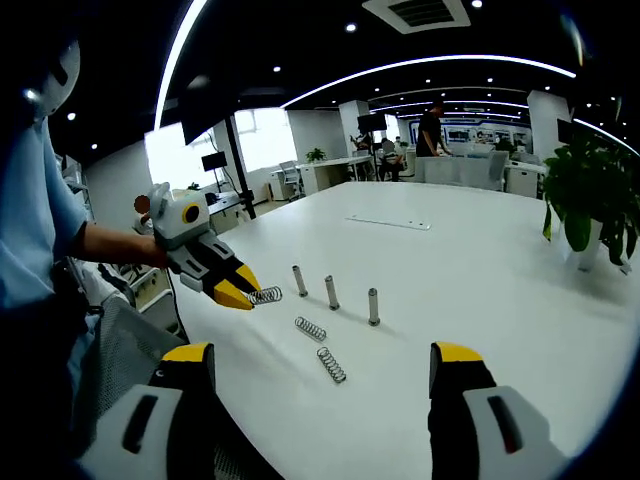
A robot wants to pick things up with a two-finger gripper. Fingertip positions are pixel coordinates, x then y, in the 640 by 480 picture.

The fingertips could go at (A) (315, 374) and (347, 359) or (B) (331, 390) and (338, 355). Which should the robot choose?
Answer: A

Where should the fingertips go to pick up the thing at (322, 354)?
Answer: [[318, 344], [350, 389]]

